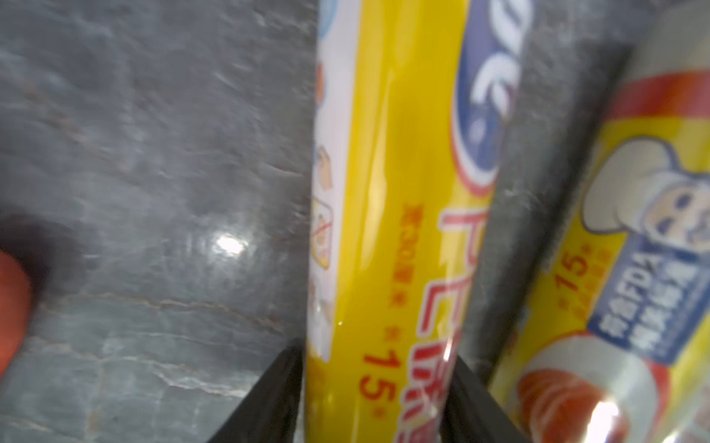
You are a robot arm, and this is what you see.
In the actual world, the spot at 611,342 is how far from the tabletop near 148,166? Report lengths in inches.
5.0 in.

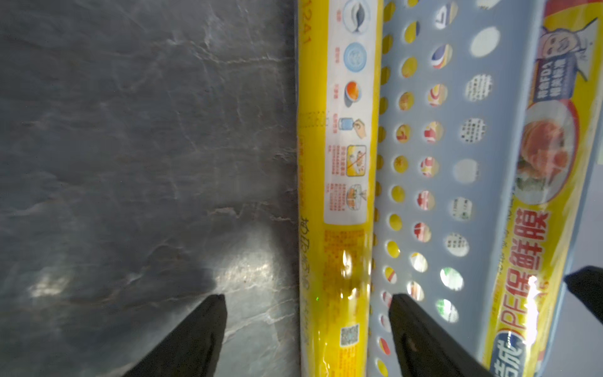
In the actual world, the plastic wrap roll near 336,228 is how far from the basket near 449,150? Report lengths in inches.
2.2 in.

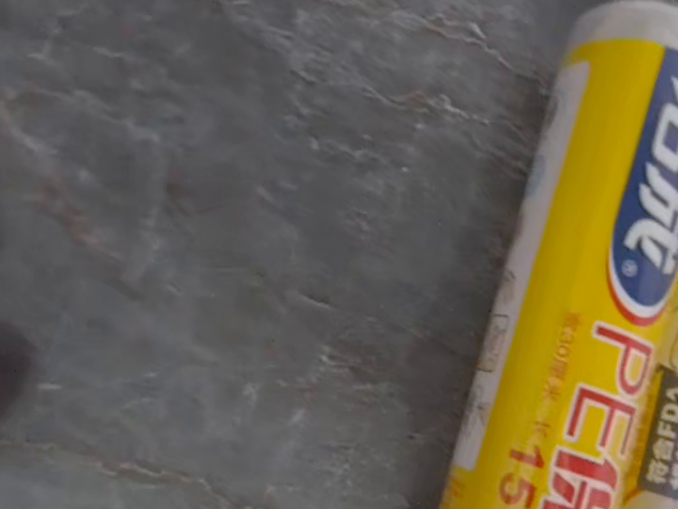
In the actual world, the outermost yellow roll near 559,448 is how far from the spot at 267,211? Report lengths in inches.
3.4 in.

